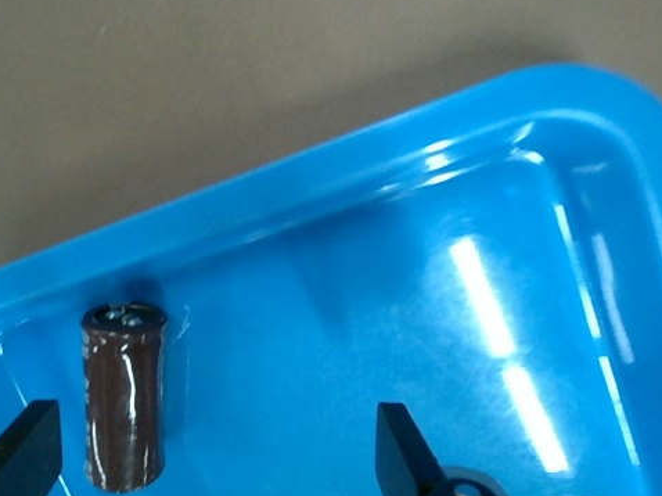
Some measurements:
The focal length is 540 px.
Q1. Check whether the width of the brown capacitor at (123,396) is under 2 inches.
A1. Yes.

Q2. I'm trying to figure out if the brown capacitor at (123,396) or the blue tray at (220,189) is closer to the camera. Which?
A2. blue tray

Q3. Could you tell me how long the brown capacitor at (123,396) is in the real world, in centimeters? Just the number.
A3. 6.6

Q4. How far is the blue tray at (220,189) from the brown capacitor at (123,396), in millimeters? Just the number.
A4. 81

